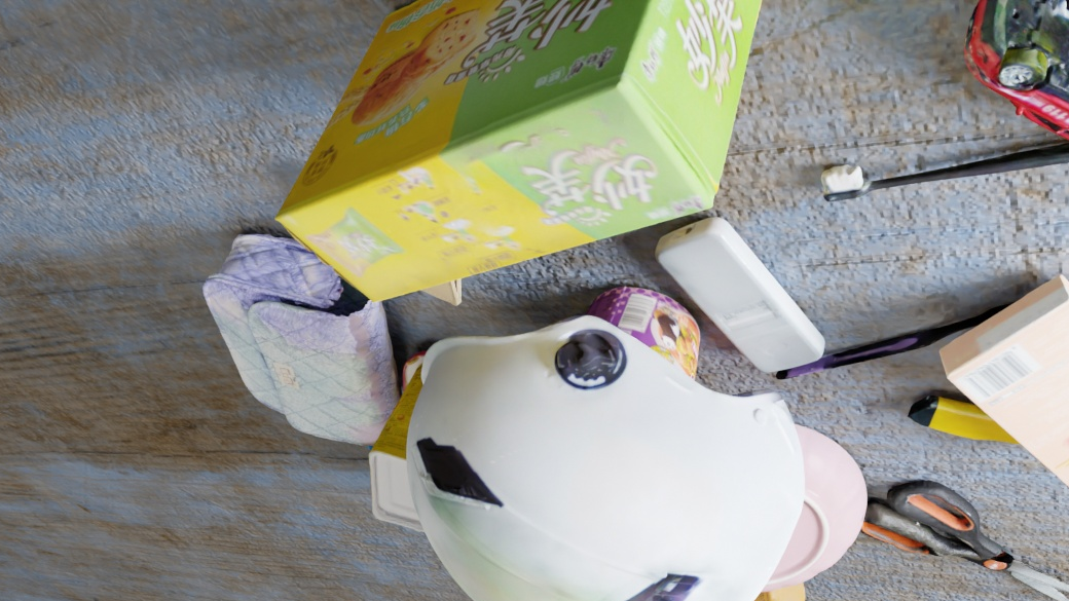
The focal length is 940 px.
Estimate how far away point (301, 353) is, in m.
0.731
